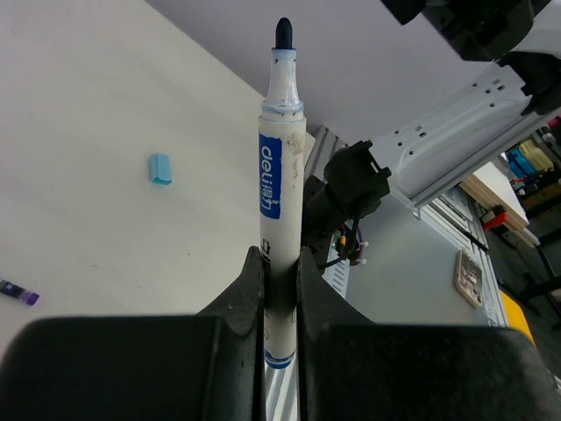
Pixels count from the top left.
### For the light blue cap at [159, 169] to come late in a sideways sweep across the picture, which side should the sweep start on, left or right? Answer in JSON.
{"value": "right"}

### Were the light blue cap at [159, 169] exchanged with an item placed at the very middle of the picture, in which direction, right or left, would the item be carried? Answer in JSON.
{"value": "left"}

